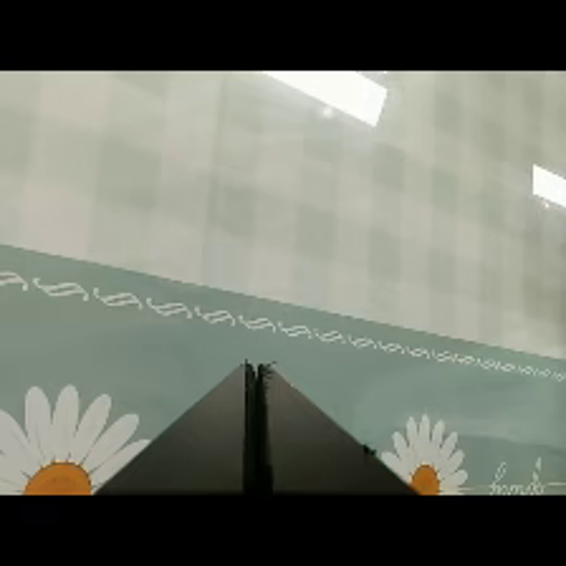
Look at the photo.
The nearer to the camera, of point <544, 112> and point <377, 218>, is point <377, 218>.
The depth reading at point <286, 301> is 0.44 m.
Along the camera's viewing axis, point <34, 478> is 0.32 m out.
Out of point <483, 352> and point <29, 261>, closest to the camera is point <29, 261>.
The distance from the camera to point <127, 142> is 0.37 m.
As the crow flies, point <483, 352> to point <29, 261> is 0.42 m.
